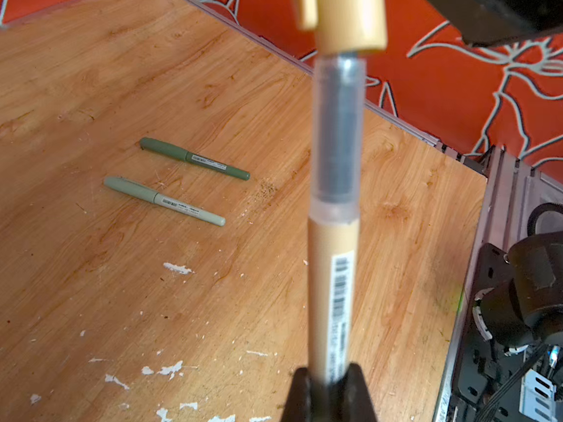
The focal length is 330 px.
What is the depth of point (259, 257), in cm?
37.5
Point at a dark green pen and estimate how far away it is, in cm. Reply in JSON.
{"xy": [151, 144], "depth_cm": 41.4}
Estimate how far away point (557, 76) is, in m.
0.493
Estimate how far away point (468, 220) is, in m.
0.484
